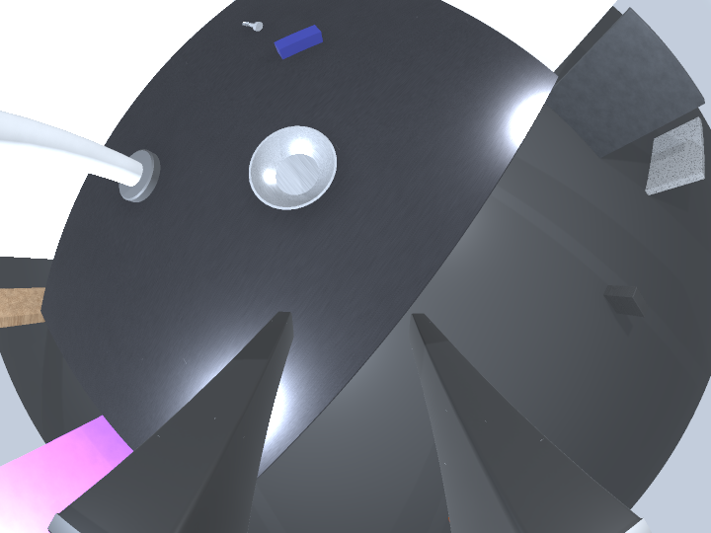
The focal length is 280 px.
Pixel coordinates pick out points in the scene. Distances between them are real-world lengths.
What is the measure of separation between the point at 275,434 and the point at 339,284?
0.788ft

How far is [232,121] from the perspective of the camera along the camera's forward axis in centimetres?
35.4

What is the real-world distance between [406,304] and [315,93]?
32.3 cm

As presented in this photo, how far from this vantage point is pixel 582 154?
49.44 inches

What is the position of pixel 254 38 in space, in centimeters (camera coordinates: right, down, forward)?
(-18.1, -40.7, 35.8)

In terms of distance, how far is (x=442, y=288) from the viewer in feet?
4.18

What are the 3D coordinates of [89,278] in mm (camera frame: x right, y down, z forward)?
(-508, 24, 360)

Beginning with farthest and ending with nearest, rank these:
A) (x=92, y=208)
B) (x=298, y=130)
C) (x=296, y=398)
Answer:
(x=92, y=208) → (x=296, y=398) → (x=298, y=130)

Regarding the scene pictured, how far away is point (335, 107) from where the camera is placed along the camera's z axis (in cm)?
34.8

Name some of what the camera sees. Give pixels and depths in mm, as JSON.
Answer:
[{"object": "block", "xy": [298, 41], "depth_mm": 331}, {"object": "bolt", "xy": [255, 27], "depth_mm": 343}, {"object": "bowl", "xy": [292, 168], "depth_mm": 344}]

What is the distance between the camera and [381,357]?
1.28 meters

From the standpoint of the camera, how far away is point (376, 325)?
13.35 inches

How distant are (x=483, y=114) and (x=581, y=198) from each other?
1486 mm

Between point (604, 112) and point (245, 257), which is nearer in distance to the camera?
point (245, 257)

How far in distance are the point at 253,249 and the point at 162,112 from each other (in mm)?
332

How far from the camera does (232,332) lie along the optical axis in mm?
346

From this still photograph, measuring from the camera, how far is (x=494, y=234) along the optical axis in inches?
49.98

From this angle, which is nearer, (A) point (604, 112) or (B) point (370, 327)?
(B) point (370, 327)
